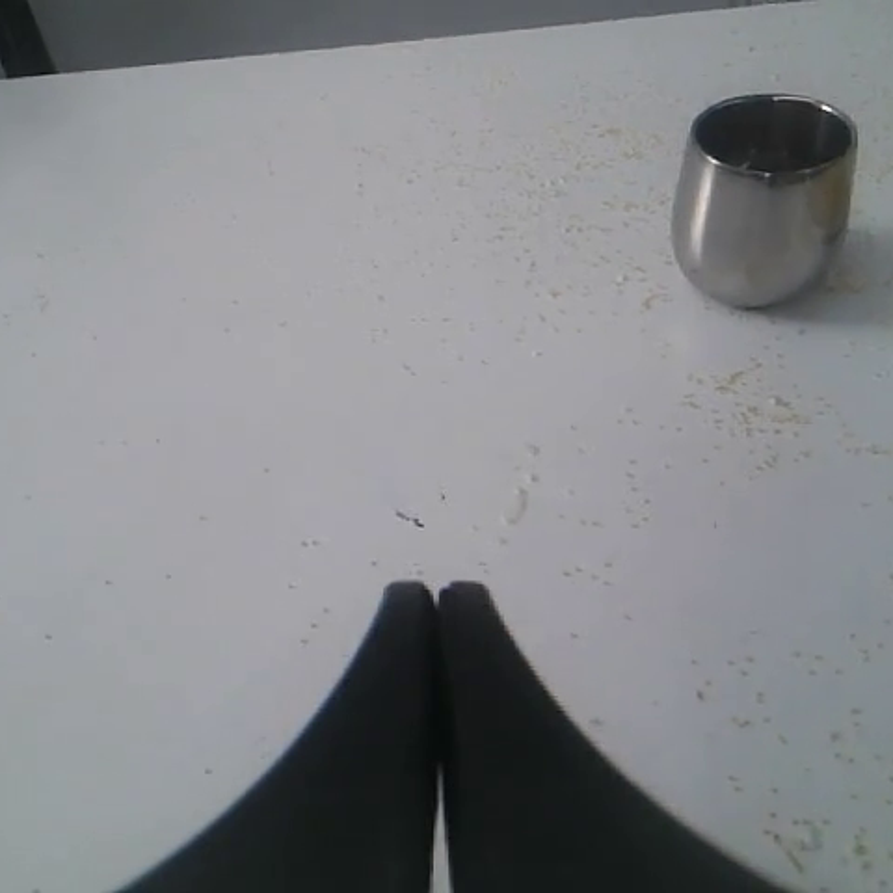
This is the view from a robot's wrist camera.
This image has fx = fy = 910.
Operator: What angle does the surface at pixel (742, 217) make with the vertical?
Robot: ~3 deg.
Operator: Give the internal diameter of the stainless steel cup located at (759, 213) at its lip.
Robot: ~59 mm.
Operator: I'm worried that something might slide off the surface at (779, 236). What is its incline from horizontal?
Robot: ~87 deg.
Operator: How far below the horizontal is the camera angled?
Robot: ~47 deg.
